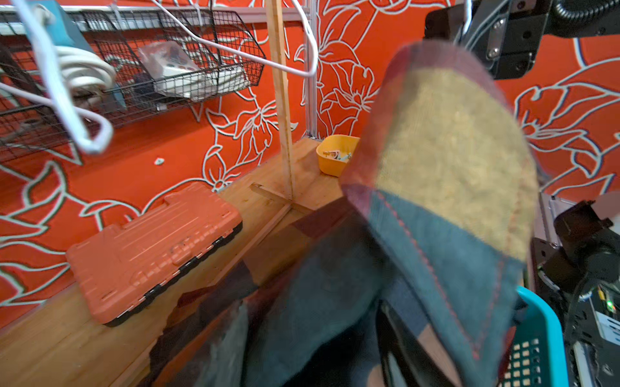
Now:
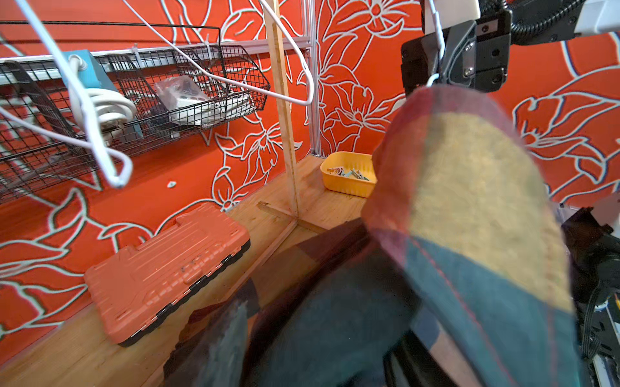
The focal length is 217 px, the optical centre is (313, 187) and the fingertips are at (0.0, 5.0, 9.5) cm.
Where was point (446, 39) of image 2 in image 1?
[474, 12]
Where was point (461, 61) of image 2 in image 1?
[487, 40]
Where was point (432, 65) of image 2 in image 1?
[453, 40]
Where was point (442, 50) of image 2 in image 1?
[467, 23]
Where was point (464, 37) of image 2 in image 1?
[494, 12]
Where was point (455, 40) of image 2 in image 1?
[484, 14]
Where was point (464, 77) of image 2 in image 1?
[487, 59]
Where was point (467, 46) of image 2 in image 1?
[496, 23]
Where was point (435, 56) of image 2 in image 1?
[458, 30]
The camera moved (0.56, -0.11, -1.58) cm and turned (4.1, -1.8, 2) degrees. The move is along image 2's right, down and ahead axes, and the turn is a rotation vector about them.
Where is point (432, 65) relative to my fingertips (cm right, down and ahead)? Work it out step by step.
Match in image 1: (453, 40)
Lens distortion: small, but non-square pixels can throw off triangulation
Depth by eye ≈ 19.7 cm
Right of the camera ≈ 10.7 cm
Down from the camera ≈ -10.3 cm
Offset = (right, down, depth) − fingertips = (10.7, -10.3, 19.7) − (0.0, 5.0, 9.5) = (10.7, -15.3, 10.2) cm
If I closed now, would that point be between the fingertips? no
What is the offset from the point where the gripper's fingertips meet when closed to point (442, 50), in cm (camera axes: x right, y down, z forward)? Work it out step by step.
Match in image 1: (467, 23)
Lens distortion: small, but non-square pixels can throw off triangulation
Depth by eye ≈ 20.0 cm
Right of the camera ≈ 11.8 cm
Down from the camera ≈ -11.8 cm
Offset = (right, down, depth) − fingertips = (11.8, -11.8, 20.0) − (0.0, 5.0, 9.5) = (11.8, -16.8, 10.5) cm
If I closed now, would that point be between the fingertips? no
